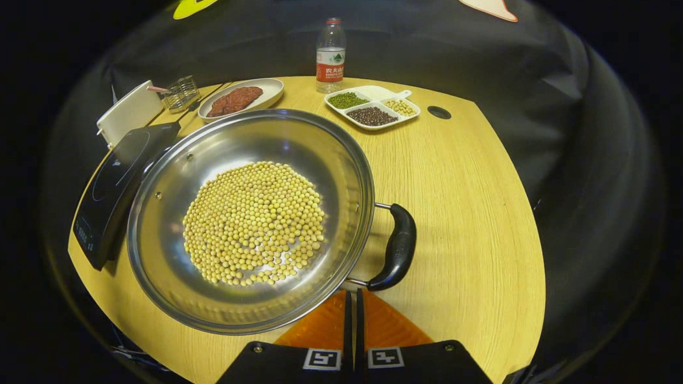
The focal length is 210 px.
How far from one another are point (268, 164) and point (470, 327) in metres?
0.329

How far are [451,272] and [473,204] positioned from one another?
119mm

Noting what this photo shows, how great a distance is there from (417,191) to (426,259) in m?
0.103

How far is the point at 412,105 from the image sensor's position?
379 millimetres

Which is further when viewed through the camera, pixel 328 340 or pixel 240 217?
pixel 240 217

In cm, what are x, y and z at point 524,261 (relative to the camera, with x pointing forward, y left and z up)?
(18.7, -25.3, -10.2)

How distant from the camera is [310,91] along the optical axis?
0.453 meters

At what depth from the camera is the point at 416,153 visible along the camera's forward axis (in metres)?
0.309

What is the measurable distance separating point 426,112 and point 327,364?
476 millimetres

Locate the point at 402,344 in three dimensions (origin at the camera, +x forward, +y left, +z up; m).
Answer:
(0.068, -0.028, -0.079)

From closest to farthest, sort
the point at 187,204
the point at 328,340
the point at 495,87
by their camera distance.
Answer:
the point at 328,340, the point at 187,204, the point at 495,87

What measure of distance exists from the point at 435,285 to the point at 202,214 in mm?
281

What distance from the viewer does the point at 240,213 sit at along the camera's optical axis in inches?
8.39

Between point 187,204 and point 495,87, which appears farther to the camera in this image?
point 495,87

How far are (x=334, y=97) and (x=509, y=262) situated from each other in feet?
1.486

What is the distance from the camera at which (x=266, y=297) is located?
0.155 meters

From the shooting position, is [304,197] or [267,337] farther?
[304,197]

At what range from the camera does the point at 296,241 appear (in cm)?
19.7

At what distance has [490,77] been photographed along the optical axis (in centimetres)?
36.6

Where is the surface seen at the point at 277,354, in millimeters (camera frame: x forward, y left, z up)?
(57, 28, -74)

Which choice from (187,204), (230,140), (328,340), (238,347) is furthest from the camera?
(230,140)

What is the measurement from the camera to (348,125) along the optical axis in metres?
0.356

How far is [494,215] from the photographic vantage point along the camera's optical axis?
9.31 inches
